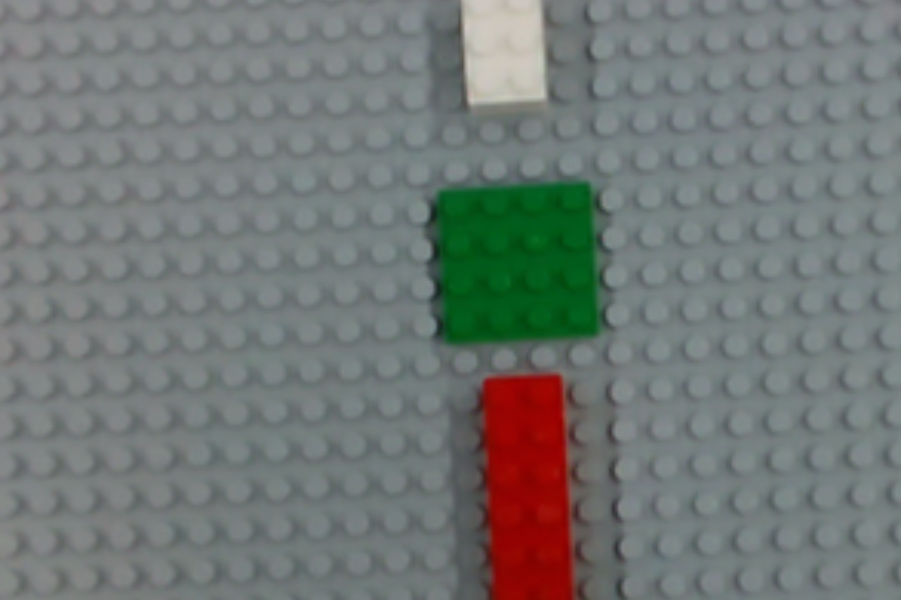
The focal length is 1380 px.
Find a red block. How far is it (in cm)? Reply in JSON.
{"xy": [518, 398], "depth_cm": 27.5}
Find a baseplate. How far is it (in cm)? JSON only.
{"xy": [41, 432], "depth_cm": 28.4}
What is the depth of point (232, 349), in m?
0.285
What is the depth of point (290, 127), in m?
0.289
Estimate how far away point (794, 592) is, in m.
0.279
